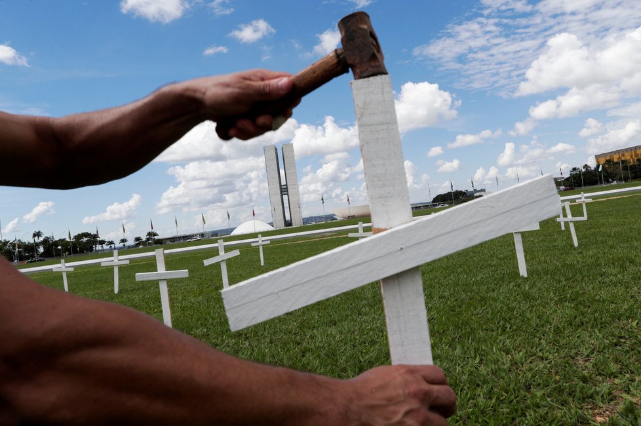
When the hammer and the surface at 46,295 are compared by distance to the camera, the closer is the surface at 46,295.
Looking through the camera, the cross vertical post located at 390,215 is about 0.83m away.
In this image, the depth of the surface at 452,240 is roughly 0.80m.
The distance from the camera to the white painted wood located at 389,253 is 0.79m.
